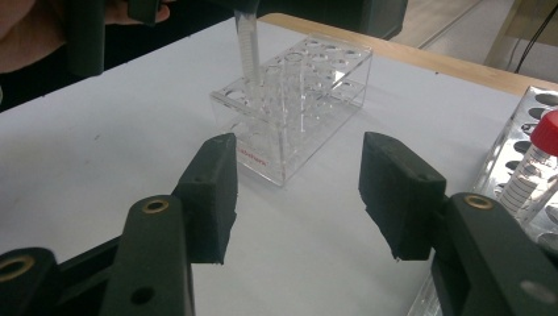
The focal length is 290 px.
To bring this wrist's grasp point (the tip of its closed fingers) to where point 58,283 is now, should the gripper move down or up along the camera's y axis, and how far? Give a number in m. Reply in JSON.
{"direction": "down", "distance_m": 0.019}

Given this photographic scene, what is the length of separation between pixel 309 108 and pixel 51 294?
0.209 metres

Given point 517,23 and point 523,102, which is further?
point 517,23

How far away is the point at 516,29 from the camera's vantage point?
1206 millimetres

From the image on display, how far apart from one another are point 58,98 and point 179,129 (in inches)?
8.15

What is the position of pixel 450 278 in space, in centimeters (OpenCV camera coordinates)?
(4.1, 2.9, 6.8)

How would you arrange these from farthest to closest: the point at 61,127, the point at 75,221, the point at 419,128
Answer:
the point at 61,127
the point at 419,128
the point at 75,221

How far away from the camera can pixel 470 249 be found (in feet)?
0.192

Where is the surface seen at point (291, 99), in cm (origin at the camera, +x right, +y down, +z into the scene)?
(1.1, -5.0, 24.4)

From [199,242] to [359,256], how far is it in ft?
0.551

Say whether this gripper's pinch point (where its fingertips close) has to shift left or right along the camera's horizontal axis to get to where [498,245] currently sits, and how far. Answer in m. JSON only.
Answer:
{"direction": "right", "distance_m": 0.035}

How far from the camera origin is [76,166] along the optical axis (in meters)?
0.299

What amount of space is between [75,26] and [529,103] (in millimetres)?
354

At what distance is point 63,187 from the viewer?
0.278m

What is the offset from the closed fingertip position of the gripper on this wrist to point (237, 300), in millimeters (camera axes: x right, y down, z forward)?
(-37, 92, 85)

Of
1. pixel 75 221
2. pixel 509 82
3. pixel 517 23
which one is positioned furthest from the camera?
pixel 517 23

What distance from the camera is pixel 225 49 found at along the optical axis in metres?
0.479

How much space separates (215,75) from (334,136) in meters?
0.211

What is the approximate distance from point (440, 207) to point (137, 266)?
0.073 metres

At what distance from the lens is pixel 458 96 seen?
13.80 inches

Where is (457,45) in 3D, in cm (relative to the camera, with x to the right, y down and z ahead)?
(120.0, -75.5, 190.8)

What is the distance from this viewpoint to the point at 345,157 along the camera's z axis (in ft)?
0.946

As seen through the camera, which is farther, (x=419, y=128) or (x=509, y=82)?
(x=509, y=82)

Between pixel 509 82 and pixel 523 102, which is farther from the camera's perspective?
pixel 509 82

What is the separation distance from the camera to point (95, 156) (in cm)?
30.9

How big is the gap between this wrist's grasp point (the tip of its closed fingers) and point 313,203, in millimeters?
145

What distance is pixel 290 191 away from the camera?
26.2cm
